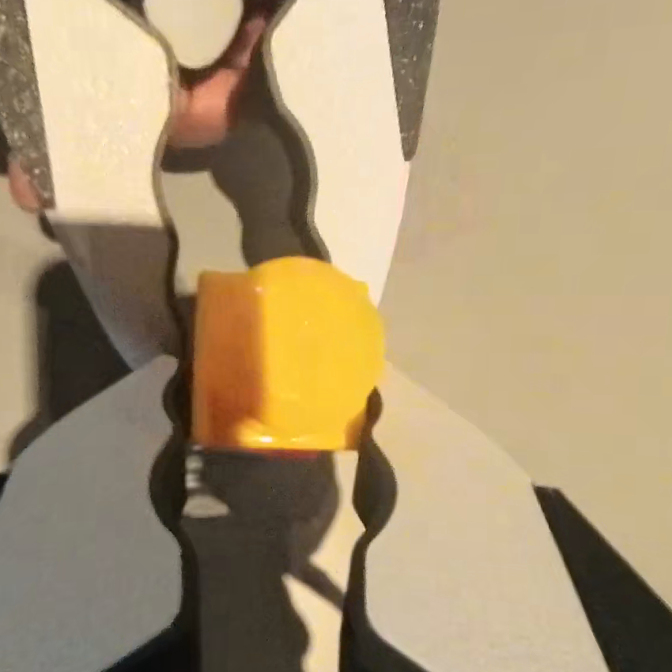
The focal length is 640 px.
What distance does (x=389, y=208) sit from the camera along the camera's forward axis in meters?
0.16

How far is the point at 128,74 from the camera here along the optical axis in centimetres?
13.4

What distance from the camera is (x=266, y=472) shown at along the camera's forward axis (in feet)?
0.72

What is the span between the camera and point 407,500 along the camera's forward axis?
0.284 feet

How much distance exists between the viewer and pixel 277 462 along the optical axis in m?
0.22

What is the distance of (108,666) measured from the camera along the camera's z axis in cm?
6.0

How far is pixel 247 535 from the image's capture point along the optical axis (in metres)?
0.21

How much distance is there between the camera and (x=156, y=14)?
0.16m
